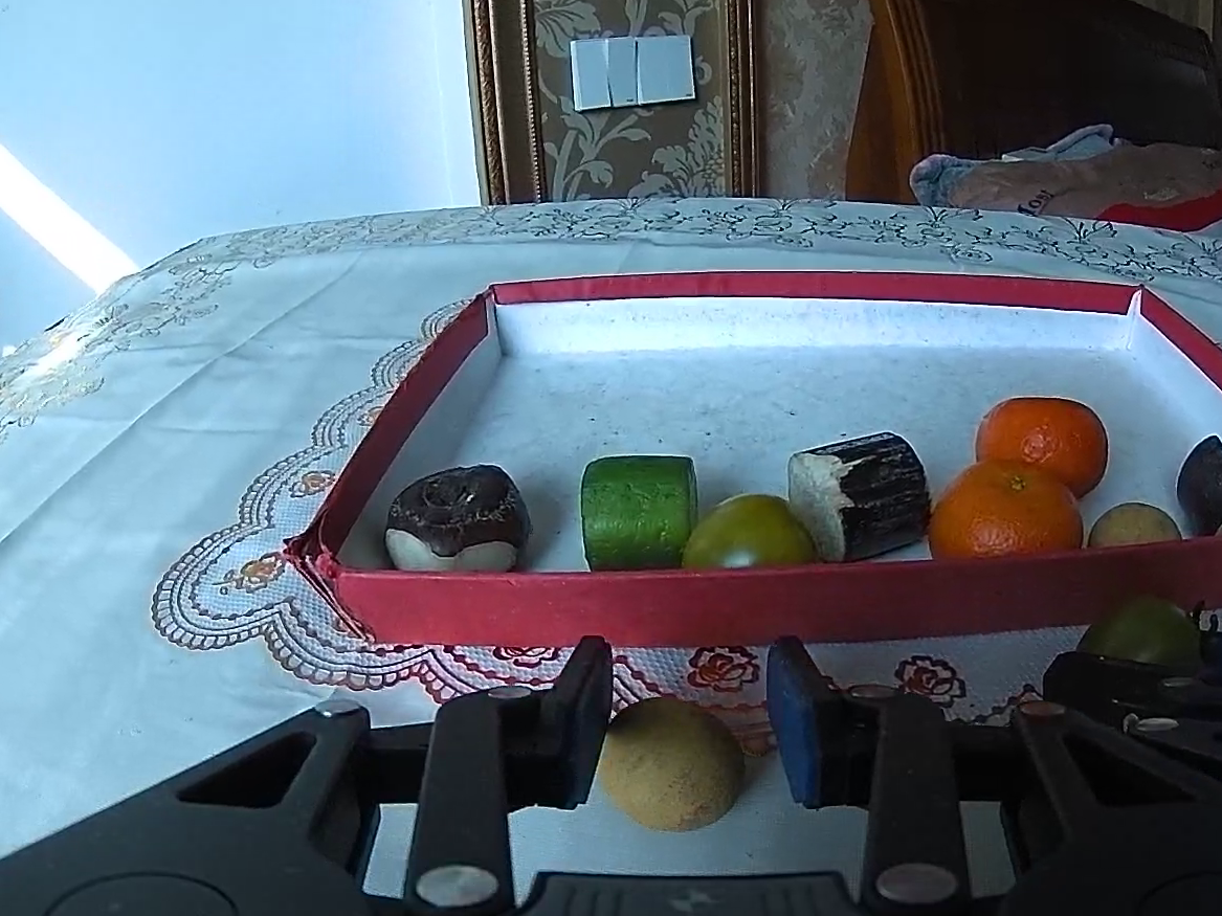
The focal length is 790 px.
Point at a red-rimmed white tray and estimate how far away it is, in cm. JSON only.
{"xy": [735, 373], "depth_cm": 33.2}
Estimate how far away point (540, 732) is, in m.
0.10
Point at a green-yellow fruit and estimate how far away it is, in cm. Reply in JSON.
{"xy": [671, 765], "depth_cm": 14.6}
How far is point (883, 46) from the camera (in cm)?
107.5
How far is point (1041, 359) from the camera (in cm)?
33.5
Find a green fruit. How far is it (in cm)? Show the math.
Position in the image: (752, 529)
Endpoints: (691, 533), (805, 528)
Size in pixels = sqrt((805 - 691)^2 + (533 - 528)^2) = 114 px
True size: about 2.9 cm
Distance = focal length * true size / size in pixels = 790 * 2.9 / 114 = 20.1 cm
